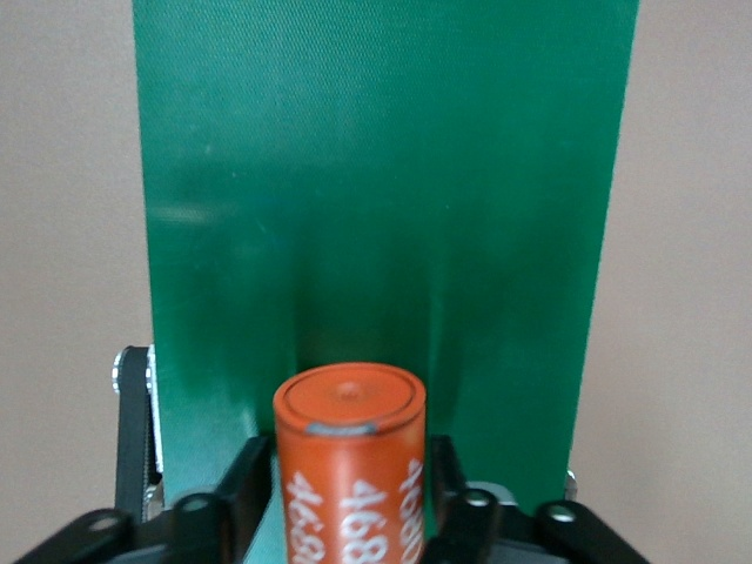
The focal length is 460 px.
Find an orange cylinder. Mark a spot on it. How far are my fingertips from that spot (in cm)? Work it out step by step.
Where the fingertips would meet: at (351, 459), depth ≈ 16.4 cm
Orange cylinder: at (349, 471), depth ≈ 11.7 cm
Forward = object depth − fingertip depth = 11.7 − 16.4 = -4.7 cm
Right of the fingertips ≈ 0.3 cm
Down from the fingertips ≈ -1.5 cm
Total distance = √(forward² + right² + down²) = √((-4.7)² + 0.3² + (-1.5)²) = 4.9 cm
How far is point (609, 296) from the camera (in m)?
0.238
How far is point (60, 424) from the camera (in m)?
0.219
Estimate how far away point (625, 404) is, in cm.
25.5
